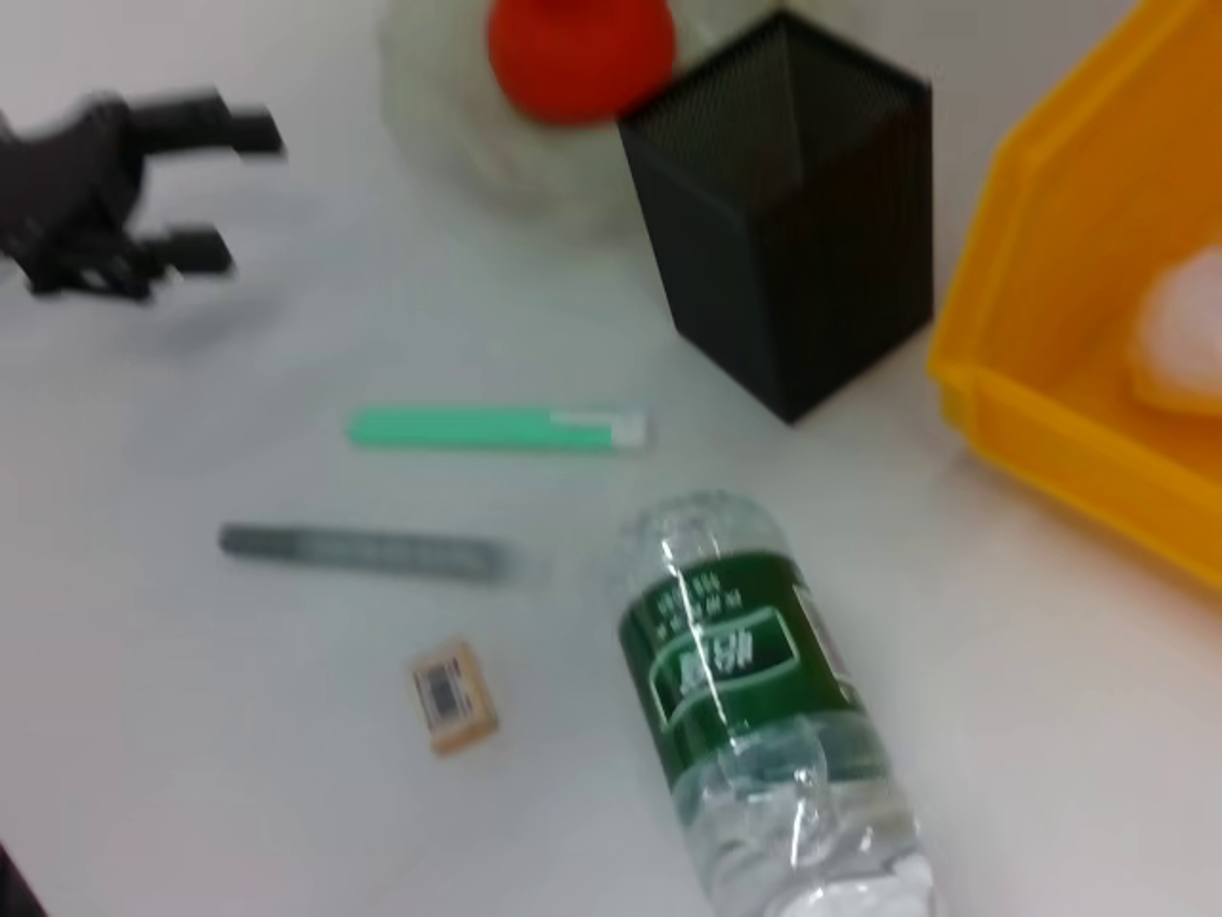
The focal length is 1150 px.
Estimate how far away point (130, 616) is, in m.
0.44
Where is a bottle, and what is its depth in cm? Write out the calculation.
Position in the image: (795, 816)
Opposite edges: (660, 755), (854, 690)
Size in the image = sqrt((854 - 660)^2 + (755 - 690)^2) = 205 px
Physical size: about 5.5 cm
Depth = focal length * physical size / size in the image = 1150 * 5.5 / 205 = 30.9 cm
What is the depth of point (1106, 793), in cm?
32.4
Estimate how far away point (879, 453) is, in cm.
40.5
